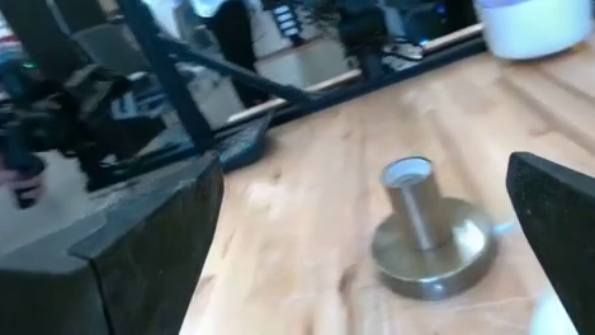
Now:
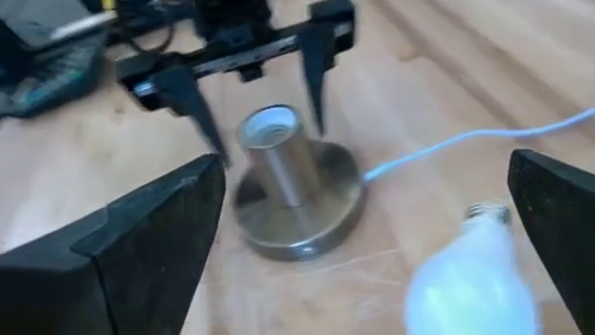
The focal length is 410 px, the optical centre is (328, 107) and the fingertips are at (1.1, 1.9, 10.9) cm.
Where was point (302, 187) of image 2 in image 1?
[434, 232]
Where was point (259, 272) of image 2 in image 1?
[394, 306]
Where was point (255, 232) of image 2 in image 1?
[391, 269]
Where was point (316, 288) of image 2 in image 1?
[446, 324]
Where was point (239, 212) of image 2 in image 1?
[376, 253]
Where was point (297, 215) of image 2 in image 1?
[428, 256]
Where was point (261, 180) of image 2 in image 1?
[399, 224]
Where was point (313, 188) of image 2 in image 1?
[445, 235]
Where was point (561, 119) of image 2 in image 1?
out of view
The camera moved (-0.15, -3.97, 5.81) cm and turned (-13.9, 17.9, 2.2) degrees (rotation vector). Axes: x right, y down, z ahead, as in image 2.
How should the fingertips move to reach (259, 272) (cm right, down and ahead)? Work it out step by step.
Match in image 1: (394, 306)
Lens distortion: small
Corrected for the turn = (394, 306) rotated by (13.9, -17.9, -2.2) degrees = (269, 193)
Parallax in y = 193 - 272 = -79 px
Pixels from centre = 193 - 107 = 86 px
Depth = (focal length * move down - pixels from centre * move ahead) / parallax = (410 * (-3.97) - 86 * 5.81) / (-79) = (-1627.7 - 499.66) / (-79) = -2127.36 / (-79) = 26.9 cm
Right of the camera = (x - centre x) * depth / focal length = (259 - 328) * 26.9 / 410 = -4.5 cm
Down from the camera = (y - centre y) * depth / focal length = (272 - 107) * 26.9 / 410 = 10.8 cm
Offset = (right, down, depth) - fingertips = (-4.5, 10.8, 26.9) - (1.1, 1.9, 10.9) = (-5.6, 8.9, 16.0) cm
Would the fingertips close on that exact spot? no
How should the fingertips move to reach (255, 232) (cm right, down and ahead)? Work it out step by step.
Match in image 1: (391, 269)
Lens distortion: small
Corrected for the turn = (391, 269) rotated by (13.9, -17.9, -2.2) degrees = (265, 162)
Parallax in y = 162 - 232 = -70 px
Pixels from centre = 162 - 107 = 55 px
Depth = (focal length * move down - pixels from centre * move ahead) / parallax = (410 * (-3.97) - 55 * 5.81) / (-70) = (-1627.7 - 319.55) / (-70) = -1947.25 / (-70) = 27.8 cm
Right of the camera = (x - centre x) * depth / focal length = (255 - 328) * 27.8 / 410 = -4.9 cm
Down from the camera = (y - centre y) * depth / focal length = (232 - 107) * 27.8 / 410 = 8.5 cm
Offset = (right, down, depth) - fingertips = (-4.9, 8.5, 27.8) - (1.1, 1.9, 10.9) = (-6.0, 6.6, 16.9) cm
Would the fingertips close on that exact spot? no
